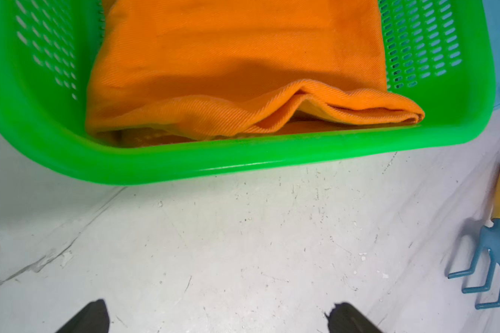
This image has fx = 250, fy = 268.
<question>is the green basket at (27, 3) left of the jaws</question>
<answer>Yes</answer>
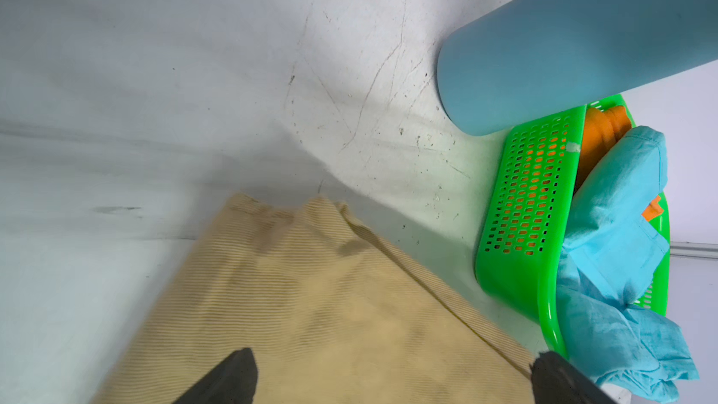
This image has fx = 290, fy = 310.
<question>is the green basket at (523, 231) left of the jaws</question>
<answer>No</answer>
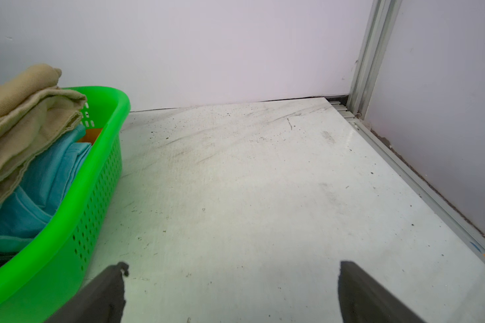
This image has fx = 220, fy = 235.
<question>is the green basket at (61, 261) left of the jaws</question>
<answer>Yes</answer>
